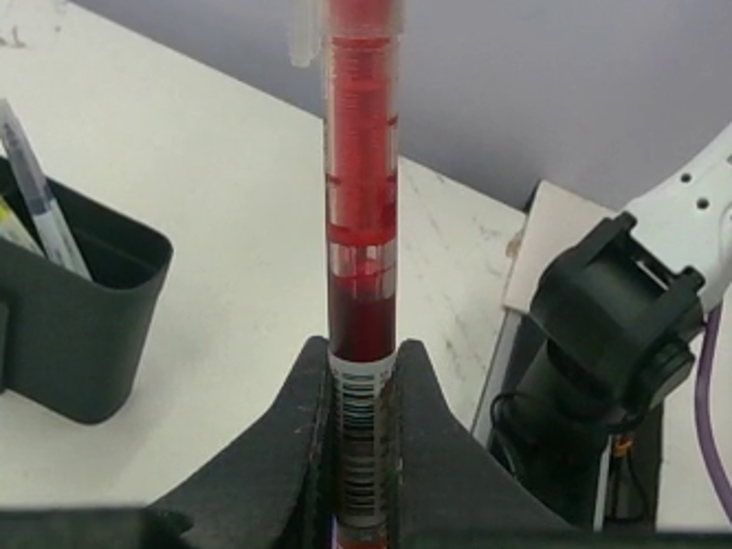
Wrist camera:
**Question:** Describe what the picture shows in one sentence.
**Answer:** A dark gripper holds an upright clear tube with red contents and a barcode label above a white surface, with a dark container holding a pen on the left and a black and white mechanical device on the right.

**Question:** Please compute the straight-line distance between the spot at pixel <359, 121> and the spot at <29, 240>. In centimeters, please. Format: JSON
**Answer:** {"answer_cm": 34.9}

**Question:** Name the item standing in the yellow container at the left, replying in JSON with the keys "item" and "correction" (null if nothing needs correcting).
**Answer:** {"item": "pen", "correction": "The container at the left is black or dark grey, not yellow."}

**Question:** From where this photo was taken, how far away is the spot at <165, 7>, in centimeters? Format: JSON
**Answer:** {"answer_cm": 78.7}

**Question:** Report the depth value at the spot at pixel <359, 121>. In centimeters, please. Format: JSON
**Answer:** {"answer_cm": 10.7}

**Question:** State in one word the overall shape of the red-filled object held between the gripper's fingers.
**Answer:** Cylindrical

